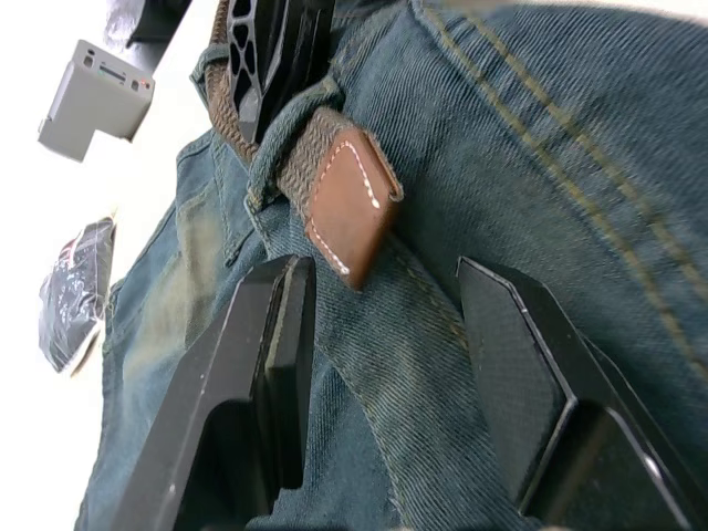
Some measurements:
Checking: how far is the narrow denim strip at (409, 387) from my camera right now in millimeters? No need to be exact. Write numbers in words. one hundred four millimetres
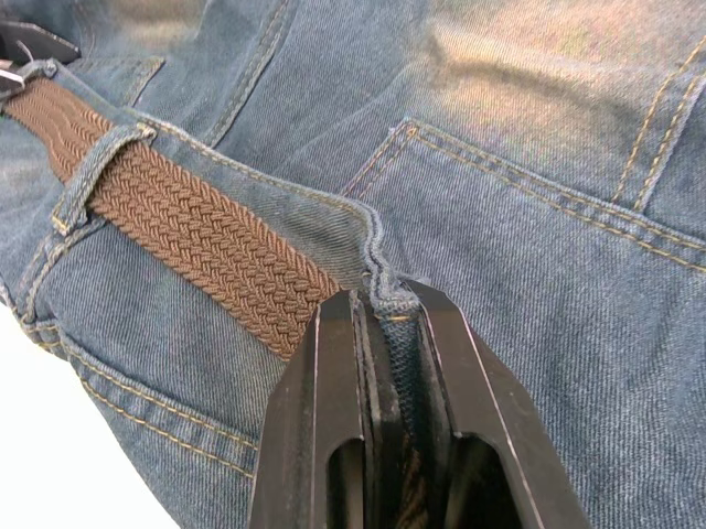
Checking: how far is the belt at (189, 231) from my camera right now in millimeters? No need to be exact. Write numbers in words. one hundred twenty-one millimetres
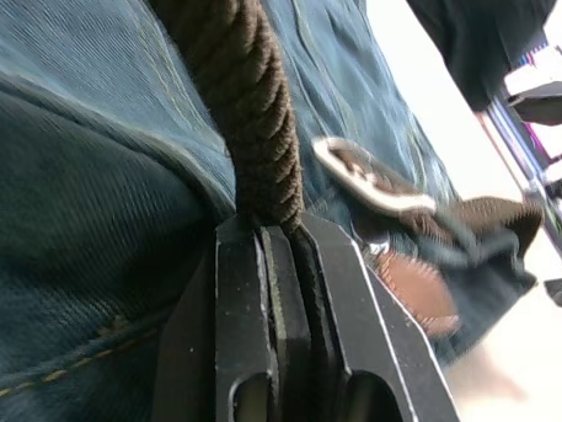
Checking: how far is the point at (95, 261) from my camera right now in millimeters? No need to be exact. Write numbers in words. seventy-nine millimetres
